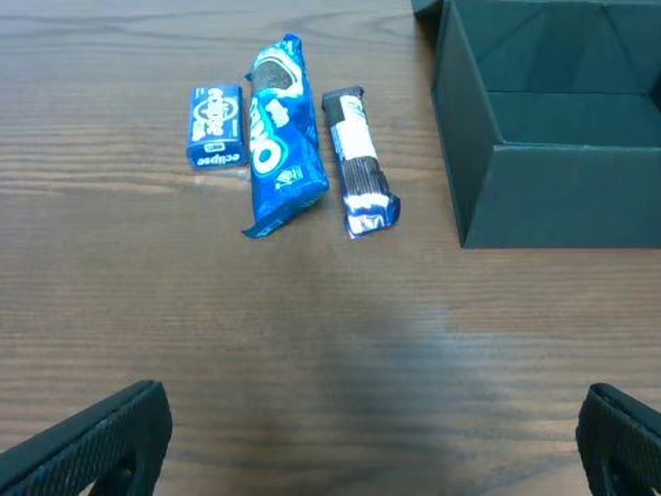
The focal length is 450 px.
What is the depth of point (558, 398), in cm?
22.1
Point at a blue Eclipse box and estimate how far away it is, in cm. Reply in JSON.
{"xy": [216, 142], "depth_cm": 30.4}
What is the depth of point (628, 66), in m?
0.37
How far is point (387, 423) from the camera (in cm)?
21.1
